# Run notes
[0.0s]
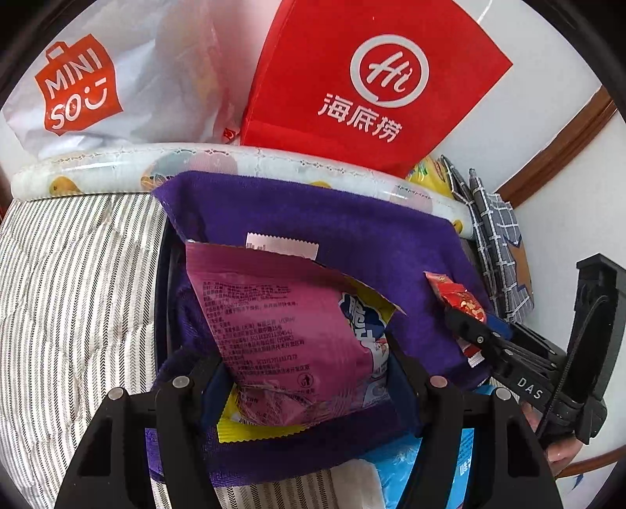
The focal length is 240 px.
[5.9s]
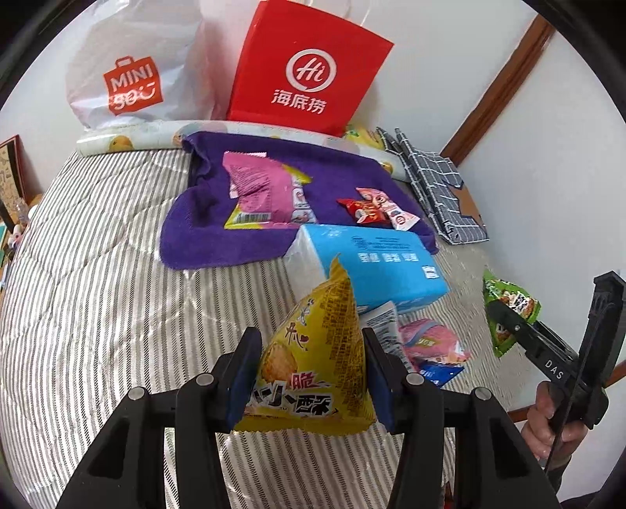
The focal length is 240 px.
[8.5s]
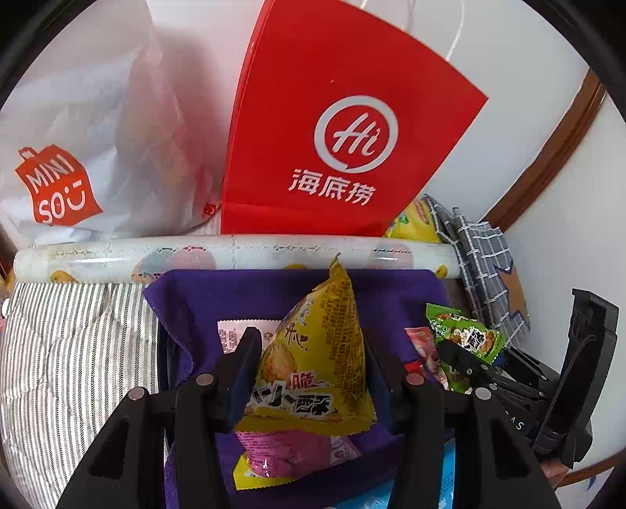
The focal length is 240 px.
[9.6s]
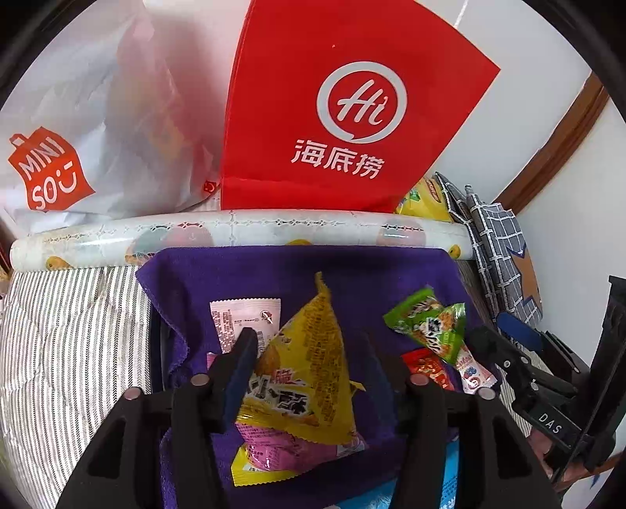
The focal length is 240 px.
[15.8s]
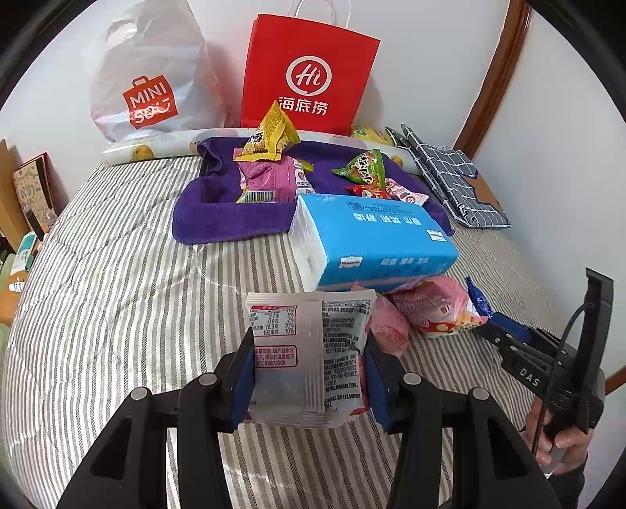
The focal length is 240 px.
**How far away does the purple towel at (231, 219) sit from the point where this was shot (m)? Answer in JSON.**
{"answer_m": 0.22}

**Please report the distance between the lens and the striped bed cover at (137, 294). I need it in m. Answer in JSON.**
{"answer_m": 0.17}

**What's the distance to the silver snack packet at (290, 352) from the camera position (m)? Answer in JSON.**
{"answer_m": 0.09}

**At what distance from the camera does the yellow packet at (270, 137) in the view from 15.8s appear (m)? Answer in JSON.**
{"answer_m": 0.23}

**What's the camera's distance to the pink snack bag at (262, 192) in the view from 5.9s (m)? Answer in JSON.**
{"answer_m": 0.23}

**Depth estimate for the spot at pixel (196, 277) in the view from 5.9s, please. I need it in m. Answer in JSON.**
{"answer_m": 0.20}

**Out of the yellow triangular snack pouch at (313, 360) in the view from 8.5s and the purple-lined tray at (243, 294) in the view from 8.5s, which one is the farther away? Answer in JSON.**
{"answer": "purple-lined tray"}

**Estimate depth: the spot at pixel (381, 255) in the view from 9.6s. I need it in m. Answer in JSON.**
{"answer_m": 0.25}

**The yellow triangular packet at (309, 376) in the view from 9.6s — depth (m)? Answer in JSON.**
{"answer_m": 0.10}

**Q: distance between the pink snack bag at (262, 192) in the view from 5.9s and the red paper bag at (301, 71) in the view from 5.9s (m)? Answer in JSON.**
{"answer_m": 0.26}

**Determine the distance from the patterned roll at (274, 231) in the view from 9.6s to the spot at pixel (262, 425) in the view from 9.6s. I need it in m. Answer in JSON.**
{"answer_m": 0.15}

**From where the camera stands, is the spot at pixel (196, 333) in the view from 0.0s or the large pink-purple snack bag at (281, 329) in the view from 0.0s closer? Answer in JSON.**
{"answer": "large pink-purple snack bag at (281, 329) in the view from 0.0s"}

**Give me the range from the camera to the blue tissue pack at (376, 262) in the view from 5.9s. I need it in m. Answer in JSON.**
{"answer_m": 0.20}

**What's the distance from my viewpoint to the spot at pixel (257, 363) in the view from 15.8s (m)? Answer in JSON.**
{"answer_m": 0.10}

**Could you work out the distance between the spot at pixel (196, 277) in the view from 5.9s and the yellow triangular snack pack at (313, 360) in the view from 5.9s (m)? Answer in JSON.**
{"answer_m": 0.16}

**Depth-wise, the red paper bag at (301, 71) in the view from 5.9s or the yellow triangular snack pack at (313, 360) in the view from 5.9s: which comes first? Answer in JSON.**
{"answer": "yellow triangular snack pack"}

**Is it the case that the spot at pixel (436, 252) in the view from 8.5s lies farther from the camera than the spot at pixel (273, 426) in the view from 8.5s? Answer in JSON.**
{"answer": true}

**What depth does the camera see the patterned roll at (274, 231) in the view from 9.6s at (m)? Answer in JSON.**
{"answer_m": 0.21}

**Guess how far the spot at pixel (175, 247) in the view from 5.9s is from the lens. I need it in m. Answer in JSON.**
{"answer_m": 0.18}

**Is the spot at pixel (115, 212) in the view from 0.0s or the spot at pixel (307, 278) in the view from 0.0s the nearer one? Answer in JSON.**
{"answer": "spot at pixel (307, 278) in the view from 0.0s"}

